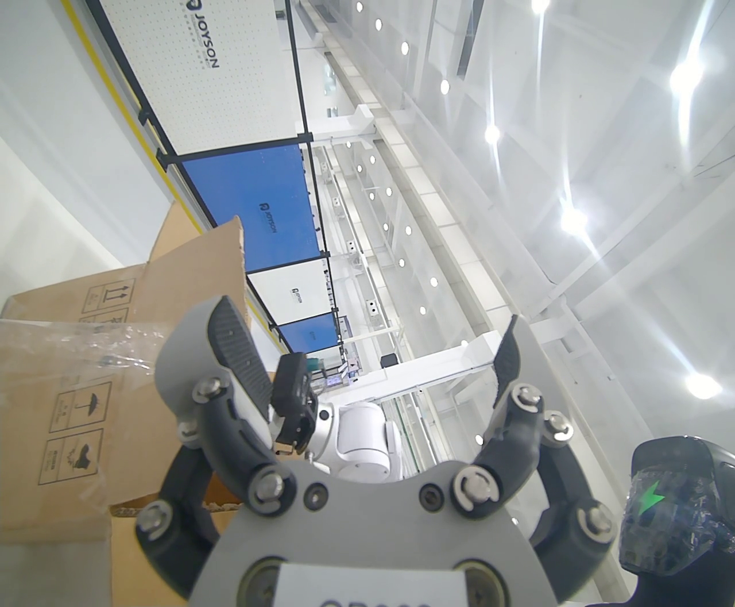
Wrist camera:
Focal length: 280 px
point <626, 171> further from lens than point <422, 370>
no
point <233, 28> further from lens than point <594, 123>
no
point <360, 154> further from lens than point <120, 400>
yes
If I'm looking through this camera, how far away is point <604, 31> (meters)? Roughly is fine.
3.3 metres
